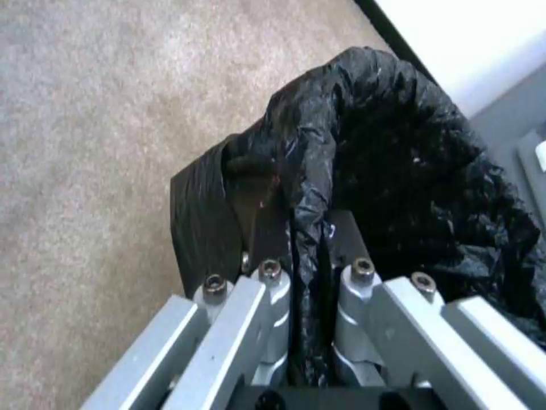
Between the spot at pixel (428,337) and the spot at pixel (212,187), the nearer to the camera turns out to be the spot at pixel (428,337).
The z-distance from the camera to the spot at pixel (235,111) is 19.1 inches.
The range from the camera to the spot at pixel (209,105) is 18.0 inches.
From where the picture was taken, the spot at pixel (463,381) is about 1.8 inches away.
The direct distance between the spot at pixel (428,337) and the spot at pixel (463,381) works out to 0.3 inches.
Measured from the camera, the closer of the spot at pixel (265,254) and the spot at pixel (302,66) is the spot at pixel (265,254).
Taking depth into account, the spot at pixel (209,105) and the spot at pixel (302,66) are 11.3 inches apart.
